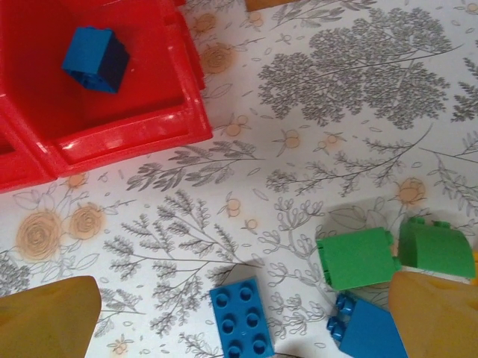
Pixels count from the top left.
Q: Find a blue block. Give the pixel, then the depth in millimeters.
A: 370,328, 165 mm
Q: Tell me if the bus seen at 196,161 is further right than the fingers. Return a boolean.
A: This photo doesn't show any bus.
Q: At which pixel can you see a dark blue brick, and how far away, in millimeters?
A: 95,58, 224 mm
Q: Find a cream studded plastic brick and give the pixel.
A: There isn't a cream studded plastic brick in this view.
